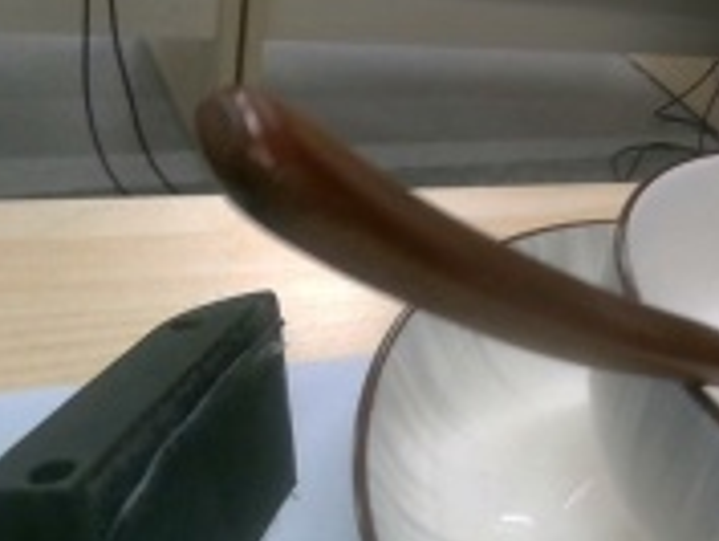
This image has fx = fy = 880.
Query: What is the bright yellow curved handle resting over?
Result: The curved handle is brown, not bright yellow, and it extends over the white dishes.
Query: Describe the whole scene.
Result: A curved brown handle extends across the view above white dishes with dark rims. A dark gripper part is at the lower left, over a pale blue surface and a light wooden tabletop. Thin black cables and grey surfaces are in the background.
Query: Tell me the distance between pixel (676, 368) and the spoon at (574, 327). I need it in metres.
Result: Approximately 0.024 m
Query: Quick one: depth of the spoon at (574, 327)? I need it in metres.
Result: Approximately 0.095 m
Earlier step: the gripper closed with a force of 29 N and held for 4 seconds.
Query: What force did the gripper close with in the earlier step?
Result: The gripper closed with a force of 29 N.
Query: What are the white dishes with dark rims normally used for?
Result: Holding food or drink
